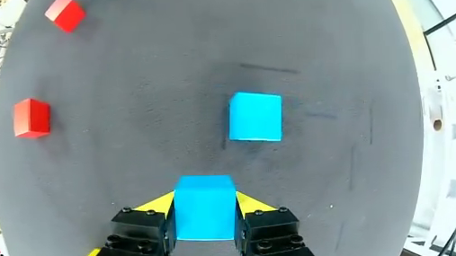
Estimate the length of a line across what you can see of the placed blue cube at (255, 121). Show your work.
Physical size ≈ 3.0 cm
Endpoints: (255, 92), (255, 140)
Size in pixels = 140 - 92 = 48 px
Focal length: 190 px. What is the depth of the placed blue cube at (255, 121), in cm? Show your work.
Depth = focal length × physical size / size in pixels = 190 × 3.0 / 48 = 11.9 cm
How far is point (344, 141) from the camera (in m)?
0.147
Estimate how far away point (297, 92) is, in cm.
14.9
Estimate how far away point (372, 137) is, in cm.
14.9
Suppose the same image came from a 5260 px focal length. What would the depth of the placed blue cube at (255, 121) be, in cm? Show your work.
Depth = focal length × physical size / size in pixels = 5260 × 3.0 / 48 = 328.8 cm
